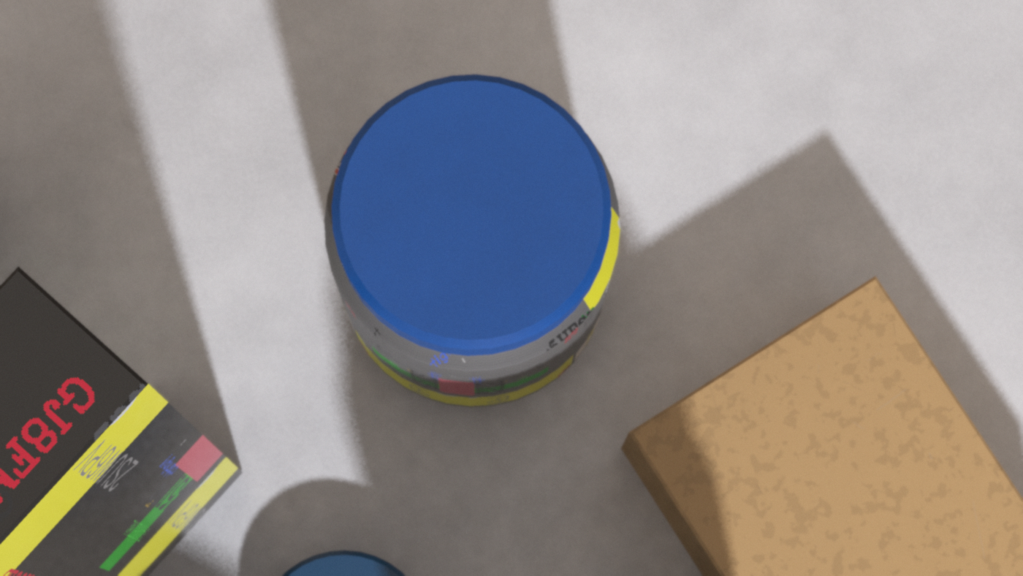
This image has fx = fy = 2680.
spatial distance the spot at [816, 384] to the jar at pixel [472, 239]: 4.3 inches
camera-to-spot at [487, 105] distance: 24.7 inches
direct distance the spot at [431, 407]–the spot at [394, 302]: 4.1 inches
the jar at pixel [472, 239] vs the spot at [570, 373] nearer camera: the jar at pixel [472, 239]
